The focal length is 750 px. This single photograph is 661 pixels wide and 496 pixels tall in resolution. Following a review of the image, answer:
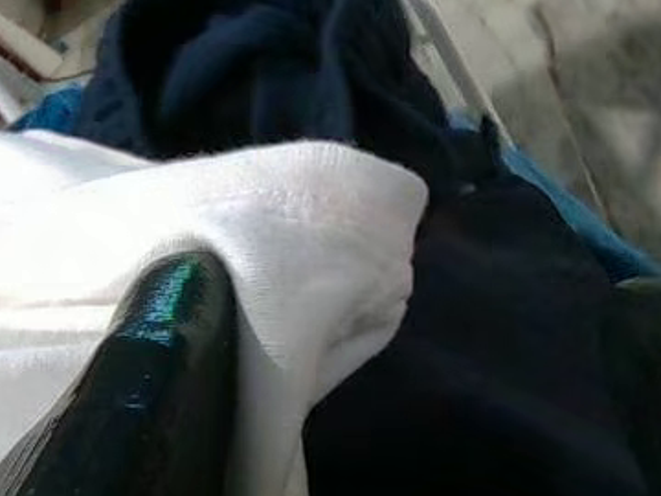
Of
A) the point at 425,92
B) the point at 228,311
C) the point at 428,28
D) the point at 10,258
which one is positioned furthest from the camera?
the point at 428,28

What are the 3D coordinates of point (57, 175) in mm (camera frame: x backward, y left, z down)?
(-153, 55, -15)

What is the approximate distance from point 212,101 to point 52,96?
0.344ft

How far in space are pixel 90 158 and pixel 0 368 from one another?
0.062 m

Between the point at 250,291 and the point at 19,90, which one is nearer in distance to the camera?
the point at 250,291

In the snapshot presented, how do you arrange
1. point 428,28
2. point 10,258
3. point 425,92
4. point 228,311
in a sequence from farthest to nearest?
point 428,28 > point 425,92 > point 10,258 > point 228,311

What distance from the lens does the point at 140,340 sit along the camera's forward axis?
7.4cm

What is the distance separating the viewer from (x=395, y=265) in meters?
0.105

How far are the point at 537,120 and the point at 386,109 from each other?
843 mm

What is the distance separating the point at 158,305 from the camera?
0.079m

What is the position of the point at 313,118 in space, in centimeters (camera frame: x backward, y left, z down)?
(-21.3, 0.5, -3.7)

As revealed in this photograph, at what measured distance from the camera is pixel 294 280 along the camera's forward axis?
0.091 m

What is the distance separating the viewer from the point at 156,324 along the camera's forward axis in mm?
76

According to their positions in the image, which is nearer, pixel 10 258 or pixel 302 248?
pixel 302 248

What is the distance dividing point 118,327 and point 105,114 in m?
0.191

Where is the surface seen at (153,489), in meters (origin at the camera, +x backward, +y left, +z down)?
(-0.063, 0.015, 0.020)

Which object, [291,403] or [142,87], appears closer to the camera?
[291,403]

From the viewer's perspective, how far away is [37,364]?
10.3 cm

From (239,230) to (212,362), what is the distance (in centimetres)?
2.2

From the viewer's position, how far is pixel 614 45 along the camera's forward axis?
994 mm

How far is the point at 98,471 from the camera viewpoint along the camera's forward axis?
0.061m

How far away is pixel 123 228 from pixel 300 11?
164 millimetres

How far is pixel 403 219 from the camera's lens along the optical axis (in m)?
0.108
